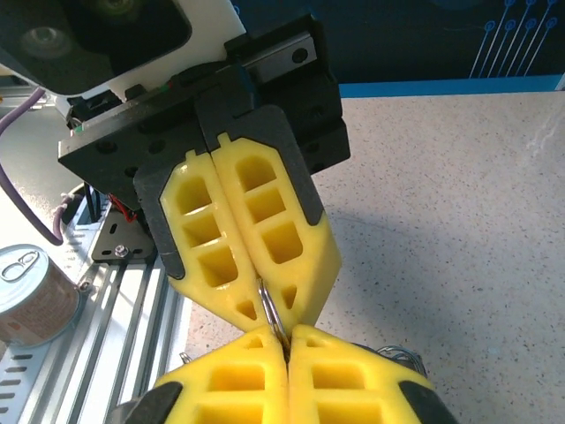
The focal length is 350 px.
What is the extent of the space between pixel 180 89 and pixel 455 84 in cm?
70.3

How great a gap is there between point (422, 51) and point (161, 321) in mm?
634

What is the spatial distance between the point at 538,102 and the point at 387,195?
38.9cm

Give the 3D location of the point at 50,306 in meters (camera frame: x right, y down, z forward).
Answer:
(-0.208, 0.082, 0.305)

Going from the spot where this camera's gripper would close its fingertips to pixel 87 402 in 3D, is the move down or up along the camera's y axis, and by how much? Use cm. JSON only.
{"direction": "down", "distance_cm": 12.3}

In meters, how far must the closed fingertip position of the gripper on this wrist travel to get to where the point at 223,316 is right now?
0.021

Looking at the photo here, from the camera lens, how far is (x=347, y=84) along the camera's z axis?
0.680 meters

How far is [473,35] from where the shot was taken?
2.042 feet

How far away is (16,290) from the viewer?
0.943ft

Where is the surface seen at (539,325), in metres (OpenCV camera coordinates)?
(0.244, 0.105, 0.326)

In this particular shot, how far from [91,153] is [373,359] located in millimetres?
110

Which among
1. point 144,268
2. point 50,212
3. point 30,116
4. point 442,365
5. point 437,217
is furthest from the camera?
point 30,116

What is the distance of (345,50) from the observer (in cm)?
63.2

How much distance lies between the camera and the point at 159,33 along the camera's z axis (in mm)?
91

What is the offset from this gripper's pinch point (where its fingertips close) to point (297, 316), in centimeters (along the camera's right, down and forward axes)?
(0.3, -0.6, 0.4)

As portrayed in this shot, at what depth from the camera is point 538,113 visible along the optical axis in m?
0.575

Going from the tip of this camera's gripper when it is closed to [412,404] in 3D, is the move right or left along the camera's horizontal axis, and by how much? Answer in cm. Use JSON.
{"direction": "right", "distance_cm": 2.0}

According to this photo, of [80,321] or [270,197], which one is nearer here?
[270,197]

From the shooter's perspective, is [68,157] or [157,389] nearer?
[157,389]

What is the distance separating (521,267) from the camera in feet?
1.216

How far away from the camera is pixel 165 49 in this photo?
0.319ft

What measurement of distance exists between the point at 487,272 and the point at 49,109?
741 mm

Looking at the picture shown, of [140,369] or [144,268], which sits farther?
[144,268]

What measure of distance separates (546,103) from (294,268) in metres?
0.706

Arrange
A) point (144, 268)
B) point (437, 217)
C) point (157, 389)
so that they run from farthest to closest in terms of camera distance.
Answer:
point (437, 217) > point (144, 268) > point (157, 389)

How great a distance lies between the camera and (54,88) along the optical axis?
3.62 inches

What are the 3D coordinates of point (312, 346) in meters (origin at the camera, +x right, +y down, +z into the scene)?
(0.007, 0.031, 0.081)
